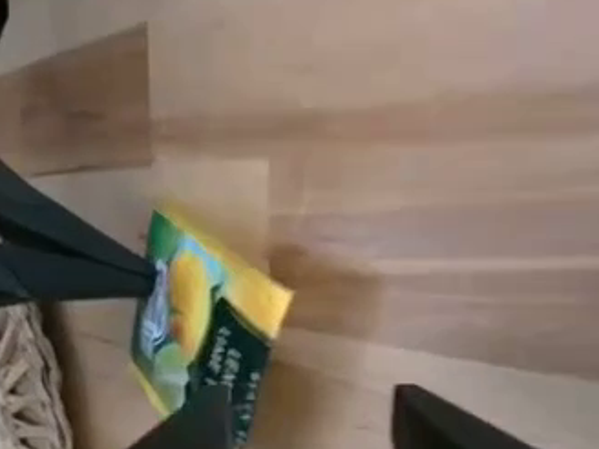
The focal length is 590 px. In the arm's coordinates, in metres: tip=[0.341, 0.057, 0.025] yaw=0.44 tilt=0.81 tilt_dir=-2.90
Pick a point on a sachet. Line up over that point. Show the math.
Sachet: pixel (199, 333)
Going straight down, the gripper lands at: (422, 366)
Gap right in the picture ≈ -0.067 m
Gap up in the picture ≈ -0.002 m
Picture right, in the arm's axes = (cos(yaw), sin(yaw)) = (cos(0.44), sin(0.44)) = (0.905, 0.426)
Picture up, in the arm's axes = (-sin(yaw), cos(yaw)) = (-0.426, 0.905)
Move = gap right × picture right + gap up × picture up = -0.067 × (0.905, 0.426) + (-0.002) × (-0.426, 0.905) = (-0.060, -0.030) m
Target = tip + move = (0.341, 0.057) + (-0.060, -0.030) = (0.281, 0.027) m
Distance to move = √((-0.060)² + (-0.030)²) = 0.067 m
Already lined up (within 0.02 m)? 0.067 ≥ 0.02, so no
